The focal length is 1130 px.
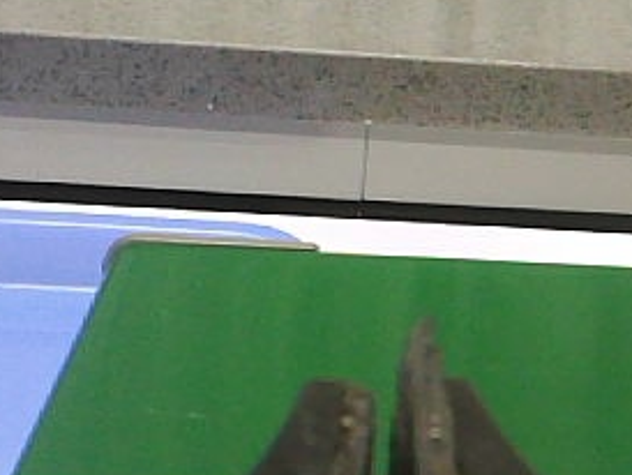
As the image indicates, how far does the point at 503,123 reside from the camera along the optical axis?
0.603m

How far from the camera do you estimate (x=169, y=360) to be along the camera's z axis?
14.50 inches

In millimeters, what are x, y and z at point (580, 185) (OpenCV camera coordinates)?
(147, -29, 620)

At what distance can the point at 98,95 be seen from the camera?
0.607m

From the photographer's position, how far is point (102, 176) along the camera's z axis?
636 millimetres

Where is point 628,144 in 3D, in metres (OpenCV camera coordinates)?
(0.170, -0.051, 0.605)

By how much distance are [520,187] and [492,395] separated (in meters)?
0.286

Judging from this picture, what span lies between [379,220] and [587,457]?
1.075ft

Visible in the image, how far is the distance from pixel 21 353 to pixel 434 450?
41.3 cm

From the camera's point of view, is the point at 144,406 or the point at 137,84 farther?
the point at 137,84

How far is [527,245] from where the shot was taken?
2.001 feet

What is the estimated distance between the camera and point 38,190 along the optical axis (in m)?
0.642

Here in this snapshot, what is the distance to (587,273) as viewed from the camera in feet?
1.414

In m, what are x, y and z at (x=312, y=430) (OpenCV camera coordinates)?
(0.000, 0.018, 0.106)

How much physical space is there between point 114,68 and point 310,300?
0.246m

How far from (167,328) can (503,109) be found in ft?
0.913

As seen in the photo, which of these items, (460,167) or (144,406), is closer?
(144,406)

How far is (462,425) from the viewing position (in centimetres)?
10.3

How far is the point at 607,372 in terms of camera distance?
0.368 metres

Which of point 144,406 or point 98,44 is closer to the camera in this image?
point 144,406

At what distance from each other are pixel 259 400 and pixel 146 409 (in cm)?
3.4
